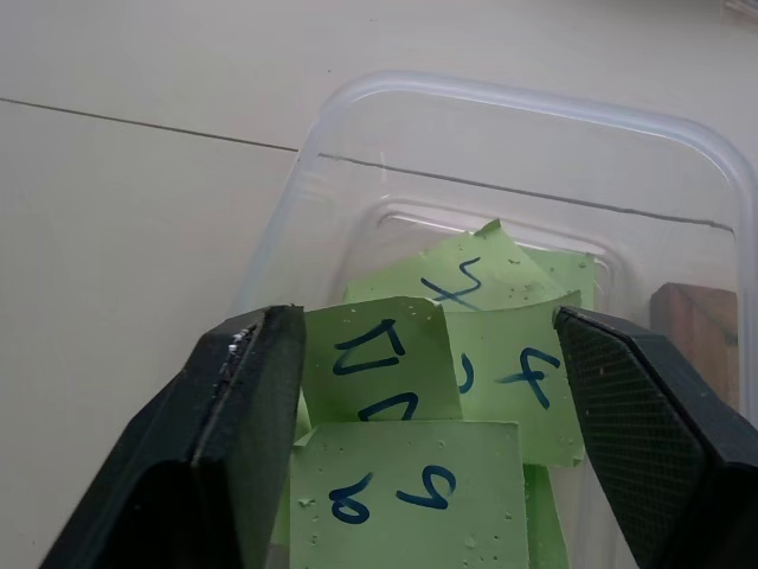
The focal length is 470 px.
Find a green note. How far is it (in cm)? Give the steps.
Location: (428, 492)
Edge pixels: (291, 494), (524, 494)
Size in the image = 524 - 291 = 233 px
Physical size ≈ 5.9 cm
Depth = focal length × physical size / size in the image = 470 × 5.9 / 233 = 11.9 cm
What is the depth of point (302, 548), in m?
0.117
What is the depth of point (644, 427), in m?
0.067
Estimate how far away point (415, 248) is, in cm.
18.4
